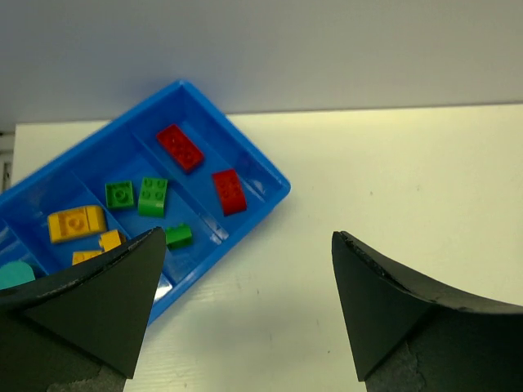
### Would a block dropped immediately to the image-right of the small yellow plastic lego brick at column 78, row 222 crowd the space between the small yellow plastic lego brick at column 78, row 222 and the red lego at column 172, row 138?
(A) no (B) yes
(B) yes

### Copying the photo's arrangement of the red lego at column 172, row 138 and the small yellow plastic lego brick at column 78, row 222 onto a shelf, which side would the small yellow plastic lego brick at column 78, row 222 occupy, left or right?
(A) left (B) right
(A) left

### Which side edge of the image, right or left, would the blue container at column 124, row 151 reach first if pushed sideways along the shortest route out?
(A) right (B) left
(B) left

